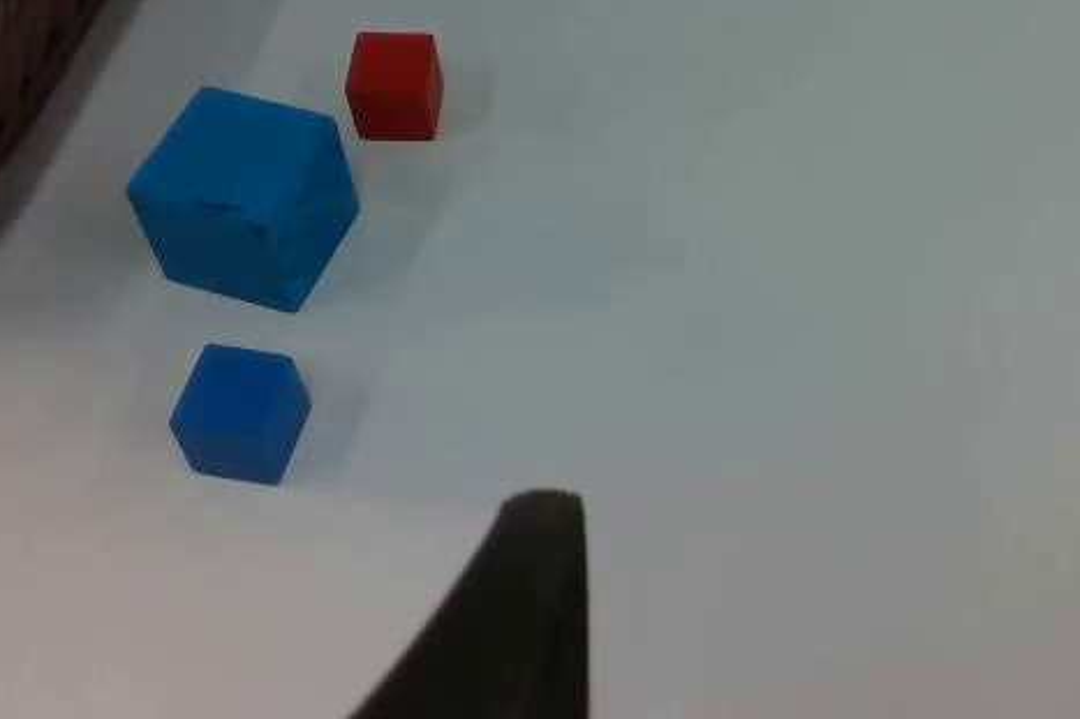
**Question:** How wide is the small blue block at [239, 410], for grasping purposes, in millimeters? Roughly is fine.
**Answer:** 39

**Question:** In the real world, how wide is the red block at [396, 84], in millimeters? Roughly is fine.
**Answer:** 36

**Question:** Calculate the distance from the red block at [396, 84] to the large blue block at [246, 199]. (in millimeters) Roughly is fine.
**Answer:** 87

